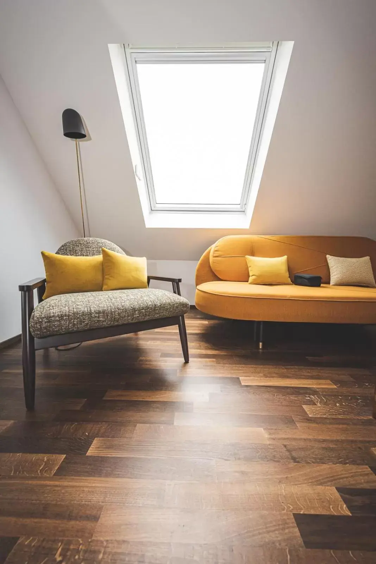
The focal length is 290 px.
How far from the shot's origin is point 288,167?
277cm

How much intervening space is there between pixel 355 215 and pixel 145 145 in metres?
2.40

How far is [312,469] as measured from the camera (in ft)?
3.51

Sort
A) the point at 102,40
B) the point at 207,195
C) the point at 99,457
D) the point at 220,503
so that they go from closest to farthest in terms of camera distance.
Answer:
the point at 220,503
the point at 99,457
the point at 102,40
the point at 207,195

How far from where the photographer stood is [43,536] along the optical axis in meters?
0.82

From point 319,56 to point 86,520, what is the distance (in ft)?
9.49

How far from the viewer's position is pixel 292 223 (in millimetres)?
3273

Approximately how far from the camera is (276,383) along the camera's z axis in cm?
175

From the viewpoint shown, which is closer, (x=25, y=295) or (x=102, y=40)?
(x=25, y=295)

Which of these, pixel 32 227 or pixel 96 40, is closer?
pixel 96 40

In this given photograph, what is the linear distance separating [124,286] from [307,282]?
168 centimetres

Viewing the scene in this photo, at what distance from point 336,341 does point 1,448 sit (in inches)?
101

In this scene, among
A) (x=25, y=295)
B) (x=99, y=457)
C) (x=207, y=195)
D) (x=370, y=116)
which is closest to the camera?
(x=99, y=457)

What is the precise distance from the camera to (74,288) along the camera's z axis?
2059 millimetres

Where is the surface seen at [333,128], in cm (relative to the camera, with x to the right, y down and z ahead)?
(126, -133, 248)

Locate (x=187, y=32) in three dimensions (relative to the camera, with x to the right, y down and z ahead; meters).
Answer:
(-0.01, -1.71, 1.97)

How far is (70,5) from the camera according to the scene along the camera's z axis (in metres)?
1.84

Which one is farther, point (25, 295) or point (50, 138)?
point (50, 138)

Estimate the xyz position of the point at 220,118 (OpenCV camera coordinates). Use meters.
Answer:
(0.33, -1.66, 2.91)

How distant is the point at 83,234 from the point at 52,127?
1.20 m

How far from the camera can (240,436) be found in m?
1.25

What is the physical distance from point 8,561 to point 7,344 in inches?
70.2

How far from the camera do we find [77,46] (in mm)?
2029
